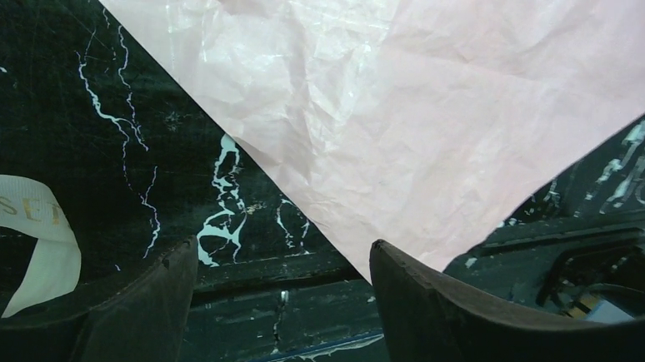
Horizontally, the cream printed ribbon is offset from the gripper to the left.
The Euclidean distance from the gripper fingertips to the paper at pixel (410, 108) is 11.2 cm.
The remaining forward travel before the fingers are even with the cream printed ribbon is 1.0 cm.
